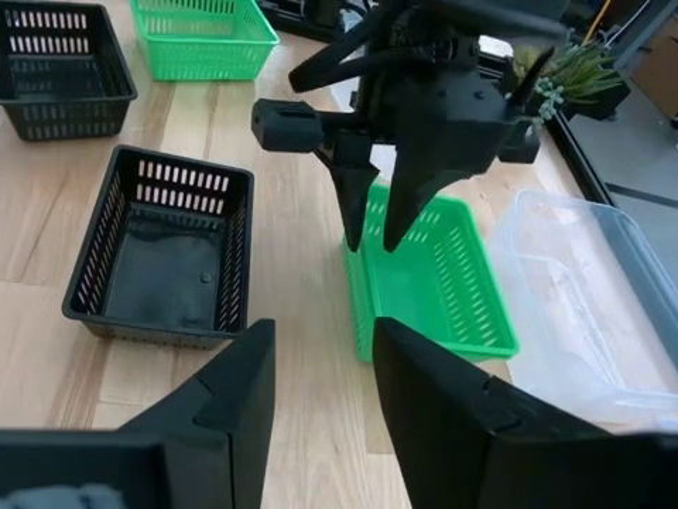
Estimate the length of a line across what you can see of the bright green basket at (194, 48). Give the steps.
Actual span ≈ 14.7 cm
Edge pixels: (139, 40), (277, 40)
Span in pixels = 277 - 139 = 138 px
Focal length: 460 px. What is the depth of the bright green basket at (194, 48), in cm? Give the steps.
Depth = focal length * actual span / span in pixels = 460 * 14.7 / 138 = 49.0 cm
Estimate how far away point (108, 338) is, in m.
0.316
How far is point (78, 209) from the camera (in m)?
0.374
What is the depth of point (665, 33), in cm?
292.1
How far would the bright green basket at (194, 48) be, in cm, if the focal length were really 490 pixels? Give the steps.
Depth = focal length * actual span / span in pixels = 490 * 14.7 / 138 = 52.2 cm
